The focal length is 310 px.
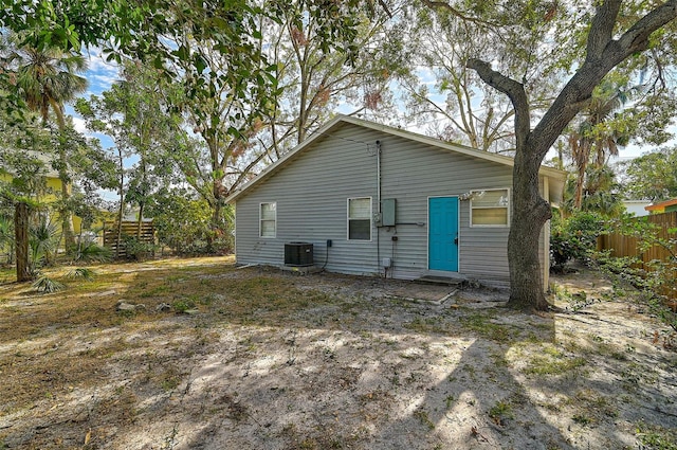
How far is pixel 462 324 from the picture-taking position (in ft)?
15.2

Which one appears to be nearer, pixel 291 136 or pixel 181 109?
pixel 181 109

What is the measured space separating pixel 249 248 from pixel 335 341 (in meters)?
8.08

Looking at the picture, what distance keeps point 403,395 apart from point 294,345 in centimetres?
157

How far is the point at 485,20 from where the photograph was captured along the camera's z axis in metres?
7.51

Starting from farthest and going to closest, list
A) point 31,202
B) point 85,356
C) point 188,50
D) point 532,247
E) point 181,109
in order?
point 31,202 > point 532,247 > point 85,356 > point 181,109 > point 188,50

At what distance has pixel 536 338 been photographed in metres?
4.03

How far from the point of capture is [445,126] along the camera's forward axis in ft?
62.9

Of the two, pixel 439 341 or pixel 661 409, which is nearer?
pixel 661 409

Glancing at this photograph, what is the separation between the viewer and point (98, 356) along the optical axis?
3.49 meters

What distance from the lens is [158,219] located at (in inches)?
515

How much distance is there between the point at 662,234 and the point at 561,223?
286 inches

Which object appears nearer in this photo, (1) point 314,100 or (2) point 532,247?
(2) point 532,247

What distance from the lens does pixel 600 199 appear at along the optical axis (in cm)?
1641

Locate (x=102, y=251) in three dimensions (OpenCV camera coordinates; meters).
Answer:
(-6.77, 0.76, 8.89)

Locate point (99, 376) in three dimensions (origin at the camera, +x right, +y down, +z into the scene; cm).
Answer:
(-233, 148, 303)

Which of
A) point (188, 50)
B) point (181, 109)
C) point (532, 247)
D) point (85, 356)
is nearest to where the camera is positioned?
point (188, 50)

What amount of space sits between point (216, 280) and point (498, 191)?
7370 mm

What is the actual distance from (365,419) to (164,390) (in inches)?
71.0

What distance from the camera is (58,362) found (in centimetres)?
335

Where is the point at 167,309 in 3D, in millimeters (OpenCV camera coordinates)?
(-2941, 1457, 5348)

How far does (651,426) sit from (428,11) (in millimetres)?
10209

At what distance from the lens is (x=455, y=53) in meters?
14.1
